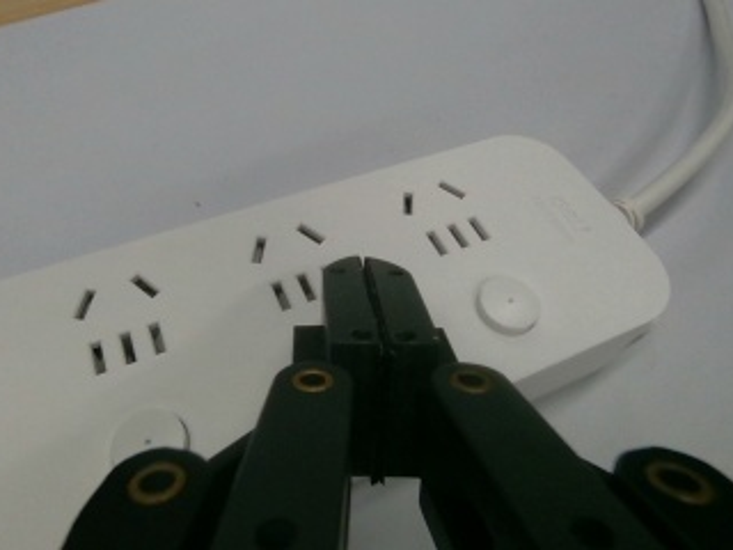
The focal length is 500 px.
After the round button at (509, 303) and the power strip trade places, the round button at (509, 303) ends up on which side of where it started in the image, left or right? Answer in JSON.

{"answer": "left"}

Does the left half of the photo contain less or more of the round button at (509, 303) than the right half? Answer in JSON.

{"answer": "less"}

